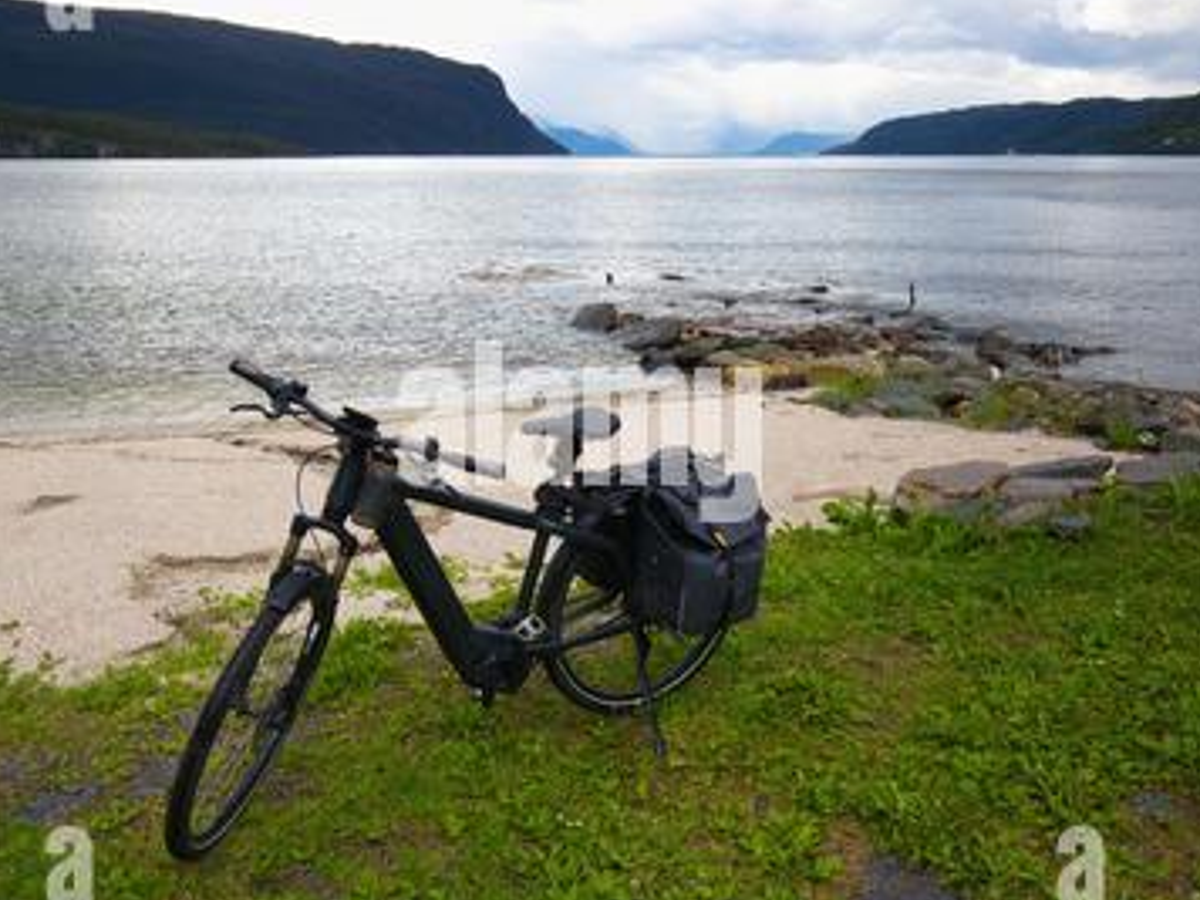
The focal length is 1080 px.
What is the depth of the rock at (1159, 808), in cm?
596.9
